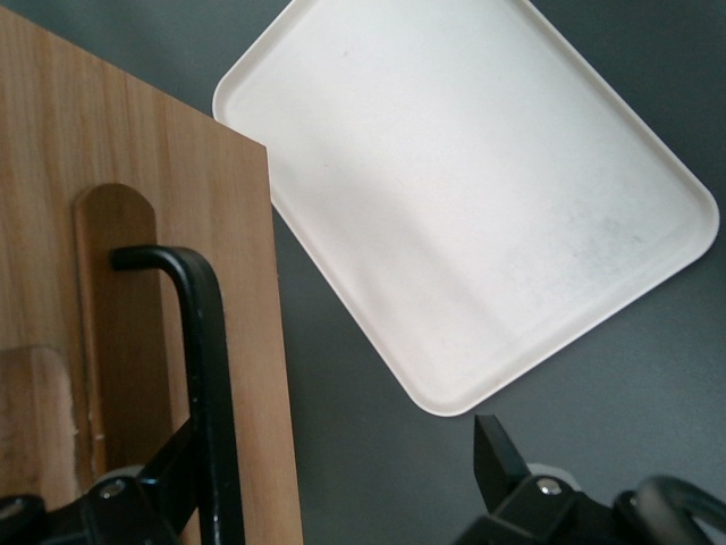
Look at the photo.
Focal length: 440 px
Input: the depth at the spot at pixel x=294, y=119? Roughly is fine. Use a full sentence.
Output: From the viewpoint of this photo, the spot at pixel x=294, y=119 is 41 cm away.
Input: the depth at the spot at pixel x=412, y=496? Roughly is fine. Use a full sentence.
Output: From the viewpoint of this photo, the spot at pixel x=412, y=496 is 39 cm away.
Input: the depth at the spot at pixel x=467, y=500? Roughly is fine. Use a full sentence.
Output: From the viewpoint of this photo, the spot at pixel x=467, y=500 is 37 cm away.
